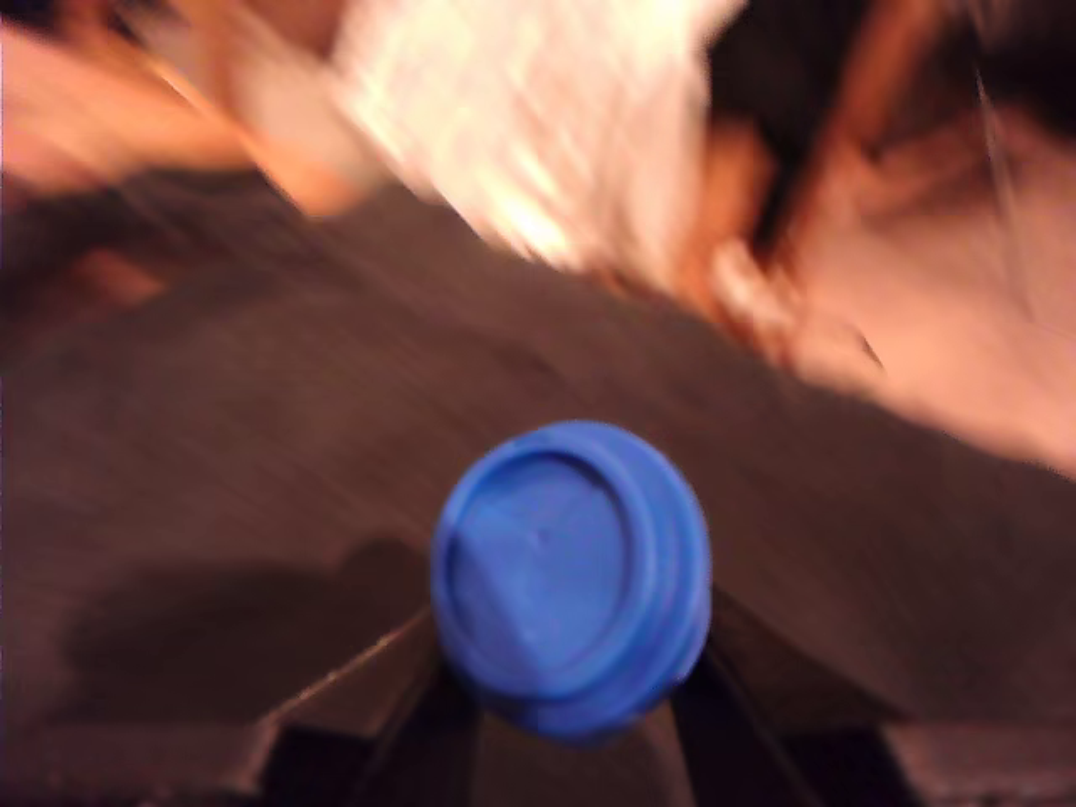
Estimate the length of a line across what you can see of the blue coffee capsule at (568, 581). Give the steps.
True size ~ 3.2 cm
Endpoints: (431, 581), (712, 581)
Size in pixels = 712 - 431 = 281 px
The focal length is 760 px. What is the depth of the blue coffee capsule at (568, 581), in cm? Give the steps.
Distance from the camera = focal length * true size / size in pixels = 760 * 3.2 / 281 = 8.7 cm
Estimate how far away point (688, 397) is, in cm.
33.3
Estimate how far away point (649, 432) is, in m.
0.319
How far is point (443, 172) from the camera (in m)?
0.605
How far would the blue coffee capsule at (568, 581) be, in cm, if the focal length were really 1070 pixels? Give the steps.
Distance from the camera = focal length * true size / size in pixels = 1070 * 3.2 / 281 = 12.2 cm
